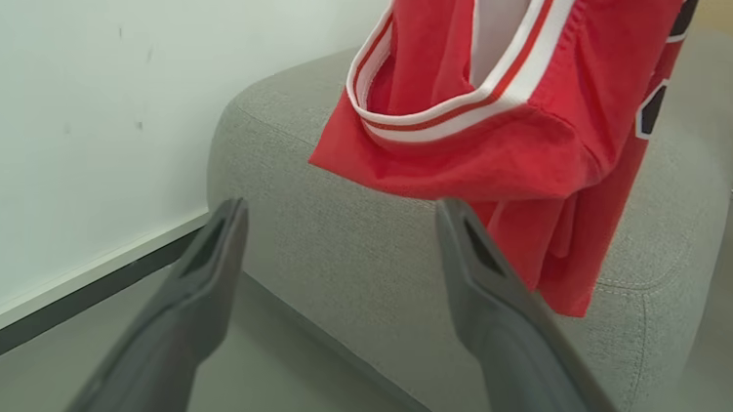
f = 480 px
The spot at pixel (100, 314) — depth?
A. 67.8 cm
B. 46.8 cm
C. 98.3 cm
A. 67.8 cm
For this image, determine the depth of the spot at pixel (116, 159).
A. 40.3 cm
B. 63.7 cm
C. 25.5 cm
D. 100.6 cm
B. 63.7 cm
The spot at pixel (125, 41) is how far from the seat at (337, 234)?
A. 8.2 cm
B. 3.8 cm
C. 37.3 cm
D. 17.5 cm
C. 37.3 cm
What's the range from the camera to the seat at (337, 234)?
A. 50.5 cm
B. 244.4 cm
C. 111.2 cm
A. 50.5 cm
